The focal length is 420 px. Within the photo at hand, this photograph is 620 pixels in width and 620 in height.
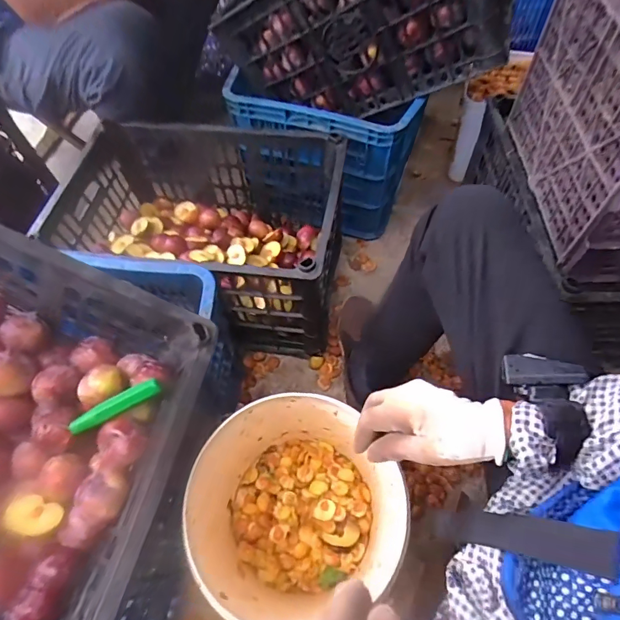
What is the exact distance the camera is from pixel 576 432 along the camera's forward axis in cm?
35.0

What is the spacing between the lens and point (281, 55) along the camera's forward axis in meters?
0.797

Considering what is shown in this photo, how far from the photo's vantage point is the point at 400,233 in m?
1.038

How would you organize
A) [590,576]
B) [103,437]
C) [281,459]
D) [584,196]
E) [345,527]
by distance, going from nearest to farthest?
[590,576], [103,437], [584,196], [345,527], [281,459]

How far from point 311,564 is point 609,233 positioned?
24.66 inches

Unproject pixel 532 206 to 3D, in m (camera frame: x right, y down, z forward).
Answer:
(0.371, -0.173, 0.695)

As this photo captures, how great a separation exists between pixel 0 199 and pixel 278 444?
2.578 feet

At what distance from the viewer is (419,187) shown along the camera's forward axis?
1.081 m

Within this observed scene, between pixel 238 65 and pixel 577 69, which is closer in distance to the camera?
pixel 577 69

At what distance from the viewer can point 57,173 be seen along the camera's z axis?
1.152 m

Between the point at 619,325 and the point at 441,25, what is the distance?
0.571 meters

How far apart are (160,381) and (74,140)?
92.4cm

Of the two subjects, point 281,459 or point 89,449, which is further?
point 281,459

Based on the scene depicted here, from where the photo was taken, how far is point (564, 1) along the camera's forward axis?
0.599 m

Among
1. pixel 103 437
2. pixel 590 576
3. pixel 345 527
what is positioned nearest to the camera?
pixel 590 576

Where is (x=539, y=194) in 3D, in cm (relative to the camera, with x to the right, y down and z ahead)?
(37.6, -18.8, 68.1)

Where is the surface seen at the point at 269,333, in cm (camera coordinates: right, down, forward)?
(-7.9, 4.6, 81.4)

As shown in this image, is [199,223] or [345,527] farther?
[199,223]

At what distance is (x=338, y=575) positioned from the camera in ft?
2.004

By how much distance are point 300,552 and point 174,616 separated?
0.232 m

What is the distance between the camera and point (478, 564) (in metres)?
0.374

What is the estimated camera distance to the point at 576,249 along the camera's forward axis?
576 mm

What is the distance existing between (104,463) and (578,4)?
85.8 cm
